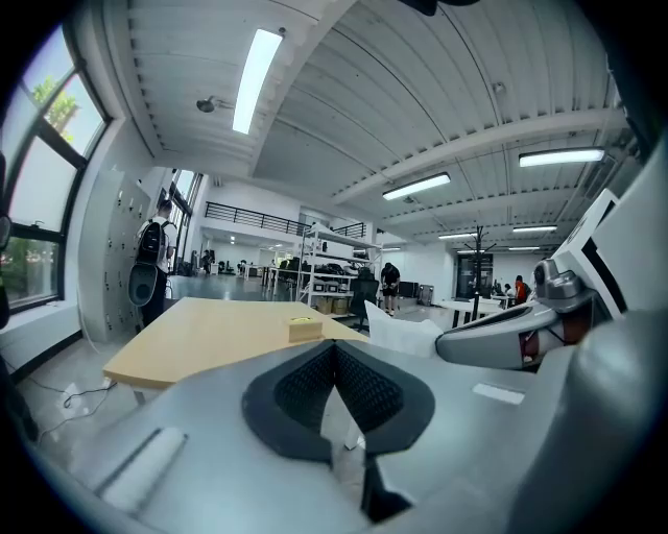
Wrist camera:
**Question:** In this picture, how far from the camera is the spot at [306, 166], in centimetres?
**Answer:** About 239.6 cm.

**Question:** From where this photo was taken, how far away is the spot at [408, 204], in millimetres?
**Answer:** About 3424 mm.

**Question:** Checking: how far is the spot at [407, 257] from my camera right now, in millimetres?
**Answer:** About 5669 mm.

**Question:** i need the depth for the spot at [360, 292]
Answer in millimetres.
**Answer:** About 2814 mm.

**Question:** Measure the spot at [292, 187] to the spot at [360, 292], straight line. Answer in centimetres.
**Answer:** About 246.5 cm.

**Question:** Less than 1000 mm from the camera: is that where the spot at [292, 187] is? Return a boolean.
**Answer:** False

